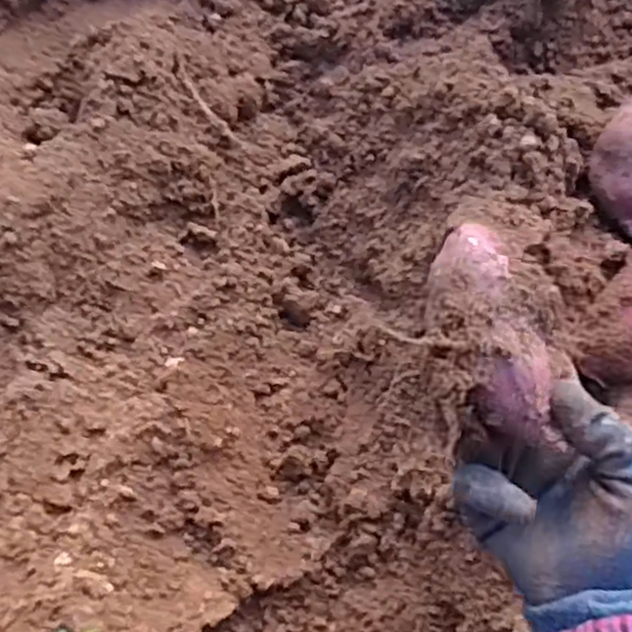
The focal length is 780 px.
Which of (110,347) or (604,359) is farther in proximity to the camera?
(110,347)

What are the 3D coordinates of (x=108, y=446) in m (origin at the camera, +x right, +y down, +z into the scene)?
(-0.193, 0.121, 0.747)

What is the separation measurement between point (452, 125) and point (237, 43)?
35.7cm

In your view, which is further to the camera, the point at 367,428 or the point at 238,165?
the point at 238,165

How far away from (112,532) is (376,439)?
0.25m

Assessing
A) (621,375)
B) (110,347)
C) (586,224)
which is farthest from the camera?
(110,347)

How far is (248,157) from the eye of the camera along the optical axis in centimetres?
92.3

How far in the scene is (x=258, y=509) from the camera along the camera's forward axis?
0.76 metres

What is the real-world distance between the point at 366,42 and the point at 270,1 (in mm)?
197

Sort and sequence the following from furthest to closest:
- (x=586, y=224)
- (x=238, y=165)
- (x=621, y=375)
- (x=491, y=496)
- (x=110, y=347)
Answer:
(x=238, y=165), (x=110, y=347), (x=586, y=224), (x=621, y=375), (x=491, y=496)

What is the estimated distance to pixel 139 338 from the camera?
0.83m

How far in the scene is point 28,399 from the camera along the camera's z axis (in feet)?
2.51

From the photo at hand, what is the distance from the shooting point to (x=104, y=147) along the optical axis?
2.840ft

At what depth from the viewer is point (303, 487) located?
2.543 ft

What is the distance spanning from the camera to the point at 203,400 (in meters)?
0.79

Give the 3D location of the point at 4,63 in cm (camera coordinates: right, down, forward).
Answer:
(-38.6, -31.4, 97.9)

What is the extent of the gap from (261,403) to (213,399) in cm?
5.6

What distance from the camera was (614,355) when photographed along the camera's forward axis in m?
0.60

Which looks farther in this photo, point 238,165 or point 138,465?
point 238,165

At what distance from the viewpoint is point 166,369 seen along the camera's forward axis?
0.81m

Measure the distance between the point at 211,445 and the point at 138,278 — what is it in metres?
0.21

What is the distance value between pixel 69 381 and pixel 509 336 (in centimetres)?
54.9

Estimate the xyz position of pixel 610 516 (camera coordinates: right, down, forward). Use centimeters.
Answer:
(13.5, 9.1, 35.5)
